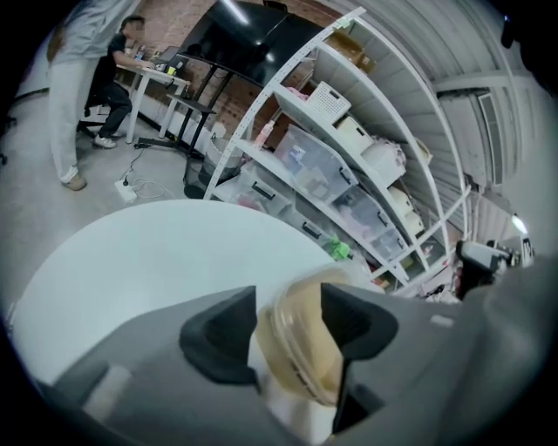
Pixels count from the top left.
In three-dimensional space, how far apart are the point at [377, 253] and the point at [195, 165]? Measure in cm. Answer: about 206.6 cm
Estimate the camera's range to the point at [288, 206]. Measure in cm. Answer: about 95.3 cm
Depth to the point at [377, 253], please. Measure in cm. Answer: about 115.7 cm
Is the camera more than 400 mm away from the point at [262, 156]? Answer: yes
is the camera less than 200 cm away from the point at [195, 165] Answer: yes
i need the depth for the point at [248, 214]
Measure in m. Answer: about 0.204 m
